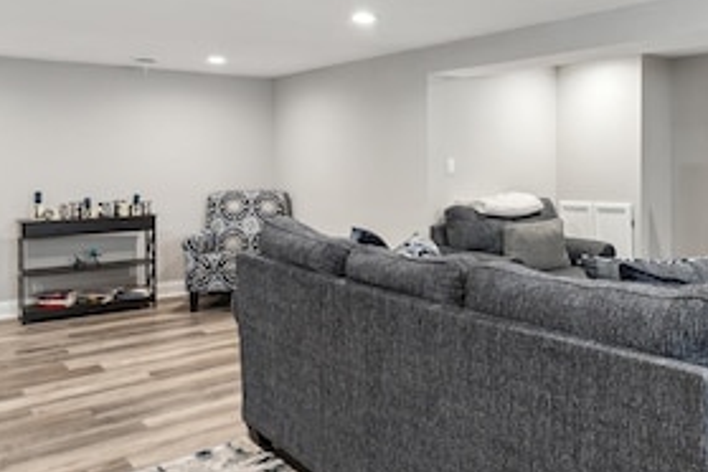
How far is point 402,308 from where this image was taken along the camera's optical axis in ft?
7.68

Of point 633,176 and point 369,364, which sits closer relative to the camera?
point 369,364

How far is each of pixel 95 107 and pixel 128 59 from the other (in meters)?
0.68

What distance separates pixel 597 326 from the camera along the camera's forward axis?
1.76m

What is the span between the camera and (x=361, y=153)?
6.34 meters

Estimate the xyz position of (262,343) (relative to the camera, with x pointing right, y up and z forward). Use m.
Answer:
(-0.39, -0.48, 3.31)

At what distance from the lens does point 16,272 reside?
21.5 feet

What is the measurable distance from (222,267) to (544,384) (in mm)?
5041

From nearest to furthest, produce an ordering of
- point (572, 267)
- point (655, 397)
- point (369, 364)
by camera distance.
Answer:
point (655, 397) < point (369, 364) < point (572, 267)

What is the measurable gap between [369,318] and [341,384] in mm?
359

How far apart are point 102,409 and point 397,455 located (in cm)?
225

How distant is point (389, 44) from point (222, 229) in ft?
8.71

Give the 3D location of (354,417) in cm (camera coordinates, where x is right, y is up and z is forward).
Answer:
(2, -66, 267)

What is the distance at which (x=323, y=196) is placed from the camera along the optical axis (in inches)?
274

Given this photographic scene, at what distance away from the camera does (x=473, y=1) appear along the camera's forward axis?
12.4ft

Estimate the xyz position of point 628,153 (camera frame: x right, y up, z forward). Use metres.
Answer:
(2.29, 0.69, 5.58)

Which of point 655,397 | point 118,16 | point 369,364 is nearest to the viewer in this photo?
point 655,397

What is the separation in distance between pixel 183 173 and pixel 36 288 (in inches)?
65.2

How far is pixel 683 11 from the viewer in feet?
11.5

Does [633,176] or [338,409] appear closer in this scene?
[338,409]

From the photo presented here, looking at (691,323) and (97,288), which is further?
(97,288)

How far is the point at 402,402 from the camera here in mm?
2387

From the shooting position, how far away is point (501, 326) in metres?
1.98
